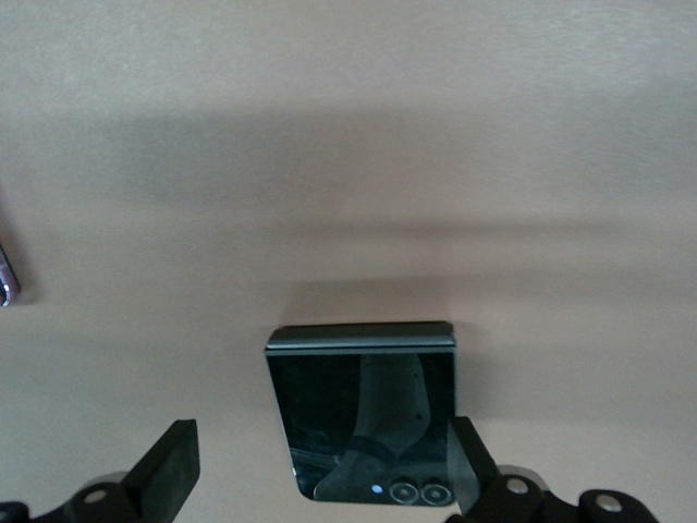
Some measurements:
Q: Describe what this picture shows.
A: A dark, glossy folded phone lies on a pale surface near a robot gripper's black fingers, with part of a shiny purplish object at the left edge.
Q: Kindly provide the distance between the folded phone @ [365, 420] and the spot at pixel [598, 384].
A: ~0.091 m.
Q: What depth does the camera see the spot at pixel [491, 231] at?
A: ~0.145 m.
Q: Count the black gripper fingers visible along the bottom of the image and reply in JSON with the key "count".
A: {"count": 2}
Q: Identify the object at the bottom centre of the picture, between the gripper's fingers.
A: It is a dark, glossy folded flip phone.
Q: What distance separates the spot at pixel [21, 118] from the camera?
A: ~0.154 m.
